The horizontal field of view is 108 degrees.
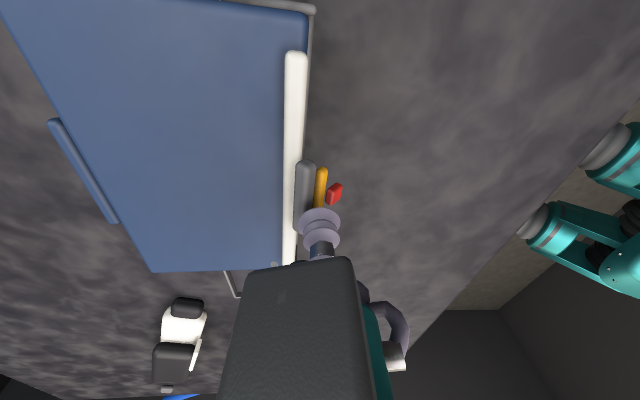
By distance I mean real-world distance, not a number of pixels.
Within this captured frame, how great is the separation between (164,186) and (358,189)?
0.154m

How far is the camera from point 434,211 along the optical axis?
9.73 inches

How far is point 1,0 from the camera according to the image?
8.2 centimetres

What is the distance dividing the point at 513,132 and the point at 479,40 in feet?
0.282

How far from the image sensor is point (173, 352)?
33.3 cm

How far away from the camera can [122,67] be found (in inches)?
3.86

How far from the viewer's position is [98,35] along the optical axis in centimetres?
9.1

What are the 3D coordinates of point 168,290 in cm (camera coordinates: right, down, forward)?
(-20.1, 12.0, 31.0)

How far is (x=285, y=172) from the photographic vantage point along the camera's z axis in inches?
5.15

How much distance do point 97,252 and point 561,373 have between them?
262.0cm

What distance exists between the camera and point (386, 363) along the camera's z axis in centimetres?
7.5

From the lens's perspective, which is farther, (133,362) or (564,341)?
(564,341)

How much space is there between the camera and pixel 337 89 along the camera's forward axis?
165 millimetres

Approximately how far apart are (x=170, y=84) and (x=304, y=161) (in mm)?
69

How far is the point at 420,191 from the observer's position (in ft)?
0.750

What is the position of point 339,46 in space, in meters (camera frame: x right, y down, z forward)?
(0.012, -0.098, 0.149)

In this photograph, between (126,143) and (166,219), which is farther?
(166,219)

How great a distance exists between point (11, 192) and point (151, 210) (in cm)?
17.0

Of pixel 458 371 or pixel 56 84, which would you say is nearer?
pixel 56 84

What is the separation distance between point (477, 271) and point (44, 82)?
1.422ft

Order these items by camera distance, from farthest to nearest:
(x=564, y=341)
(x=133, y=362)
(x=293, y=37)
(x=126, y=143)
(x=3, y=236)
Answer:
1. (x=564, y=341)
2. (x=133, y=362)
3. (x=3, y=236)
4. (x=126, y=143)
5. (x=293, y=37)

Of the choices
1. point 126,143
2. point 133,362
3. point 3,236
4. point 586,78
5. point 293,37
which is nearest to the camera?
point 293,37

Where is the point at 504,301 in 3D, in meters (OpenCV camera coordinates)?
(1.610, 0.885, 2.037)
